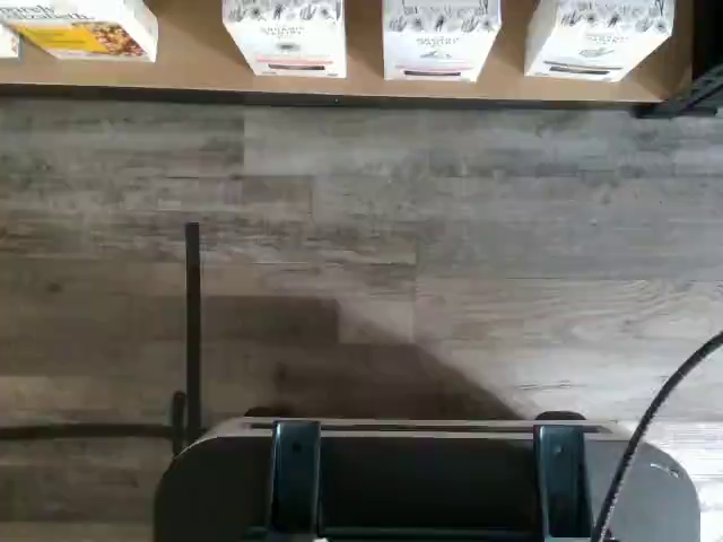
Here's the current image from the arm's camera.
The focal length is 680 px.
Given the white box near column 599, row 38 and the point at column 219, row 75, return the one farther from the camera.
point at column 219, row 75

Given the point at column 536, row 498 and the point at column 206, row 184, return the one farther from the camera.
point at column 206, row 184

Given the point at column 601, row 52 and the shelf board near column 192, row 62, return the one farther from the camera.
shelf board near column 192, row 62

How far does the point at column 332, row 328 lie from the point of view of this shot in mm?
959

